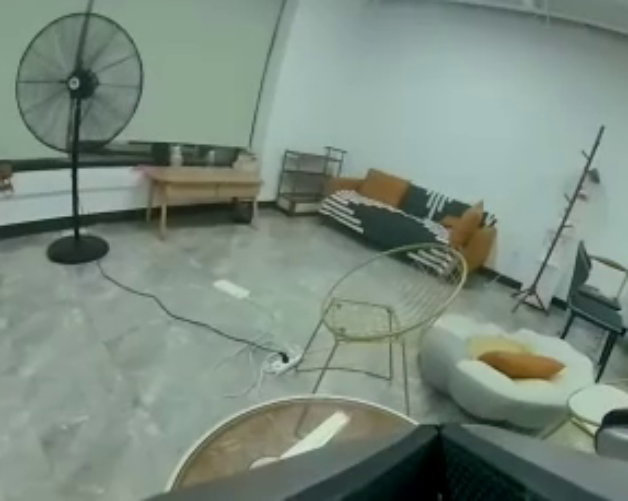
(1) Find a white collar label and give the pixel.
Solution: Not in frame.
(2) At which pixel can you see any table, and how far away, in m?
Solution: x=252, y=440, 0.69 meters
